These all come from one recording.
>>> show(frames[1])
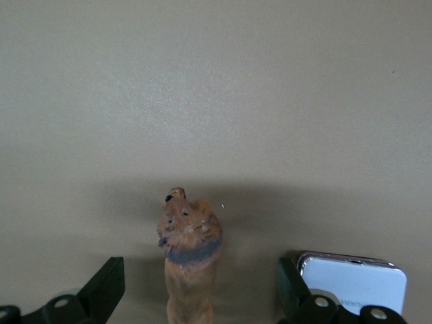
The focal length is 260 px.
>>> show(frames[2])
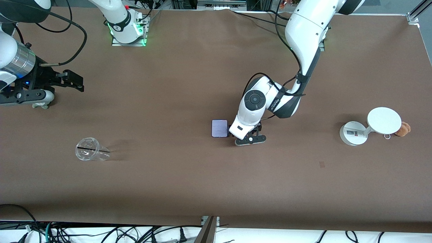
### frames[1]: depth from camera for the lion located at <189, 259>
13.2 cm

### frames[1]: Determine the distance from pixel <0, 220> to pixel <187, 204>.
15.9 cm

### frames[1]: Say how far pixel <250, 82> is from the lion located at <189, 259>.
12.9 cm

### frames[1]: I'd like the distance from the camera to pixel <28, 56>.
18.6 cm

